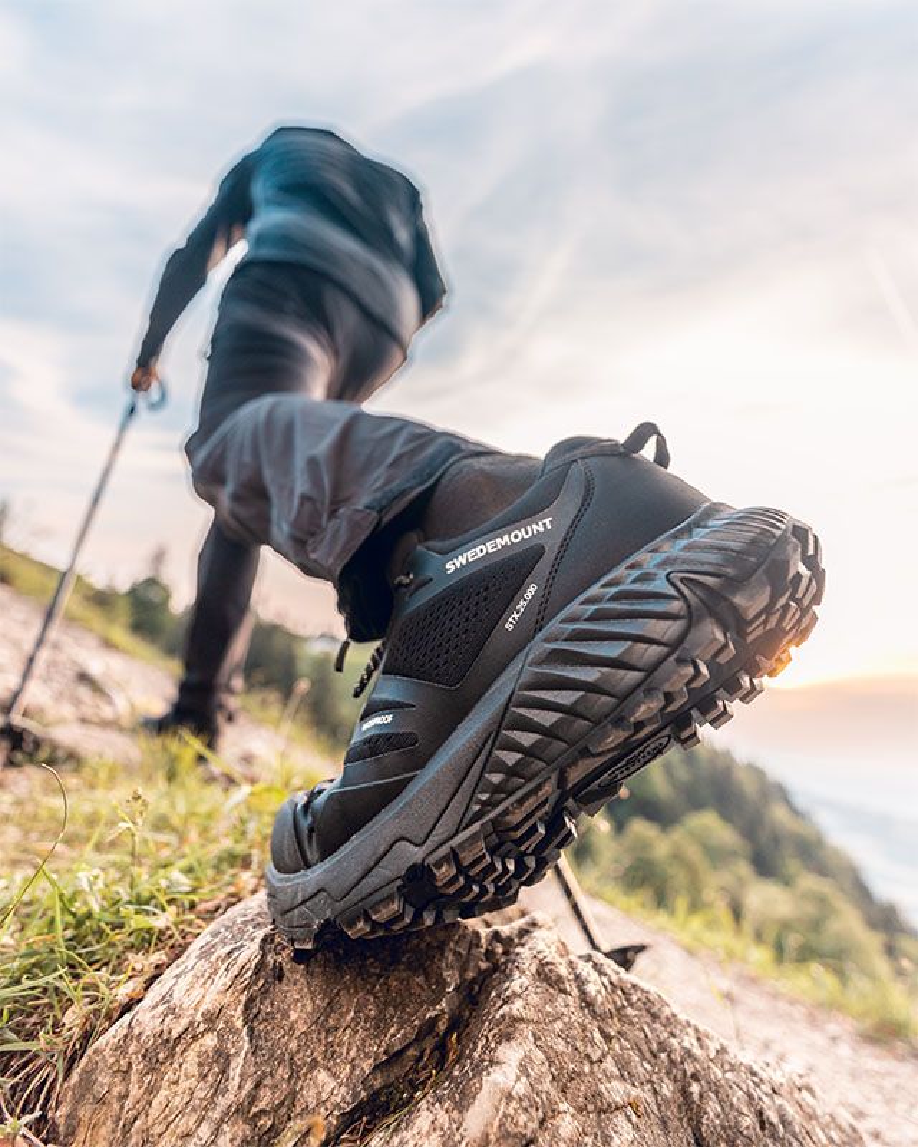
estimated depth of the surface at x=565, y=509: 1233 millimetres
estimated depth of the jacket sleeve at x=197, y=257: 2267 millimetres
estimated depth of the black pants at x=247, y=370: 1805 millimetres
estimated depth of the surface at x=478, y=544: 1279 millimetres
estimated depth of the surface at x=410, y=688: 1264 millimetres
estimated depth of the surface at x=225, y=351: 1835 millimetres
